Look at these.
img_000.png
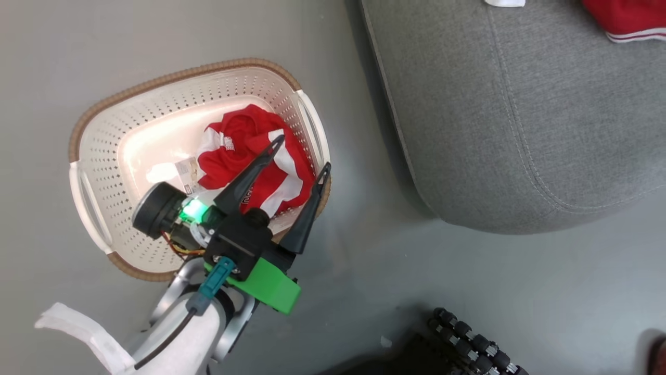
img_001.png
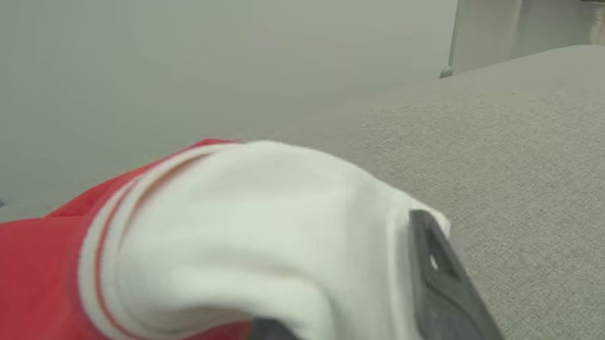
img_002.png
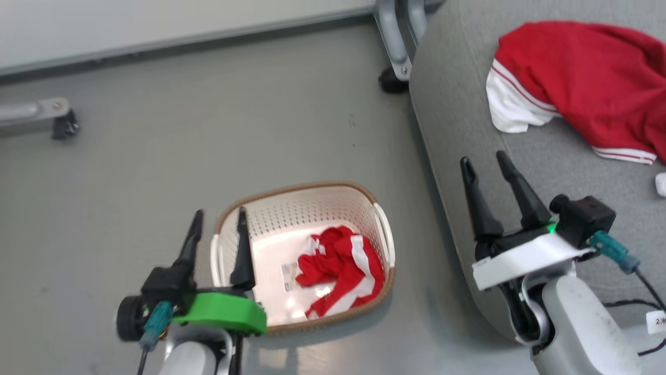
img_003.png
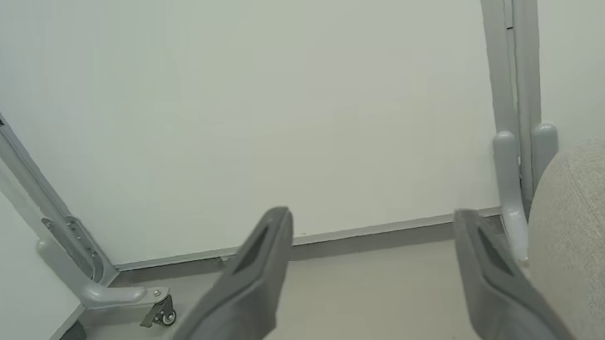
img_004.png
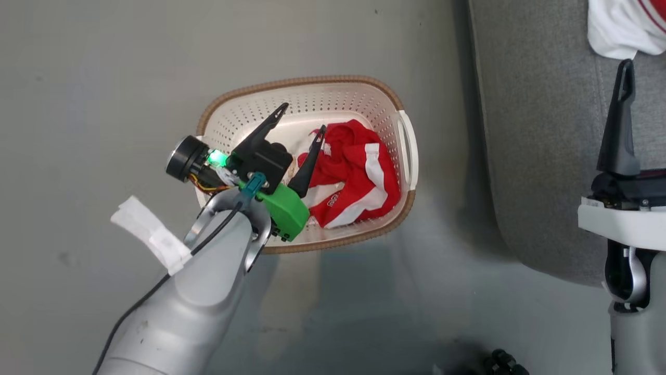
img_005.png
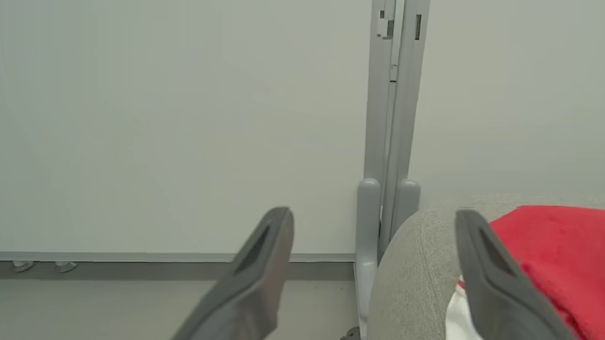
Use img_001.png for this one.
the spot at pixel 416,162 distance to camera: 356 mm
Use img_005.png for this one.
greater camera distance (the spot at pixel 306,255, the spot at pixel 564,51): the spot at pixel 306,255
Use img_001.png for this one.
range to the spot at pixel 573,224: 277 mm
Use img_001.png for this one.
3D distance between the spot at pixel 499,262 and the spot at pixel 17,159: 605 mm
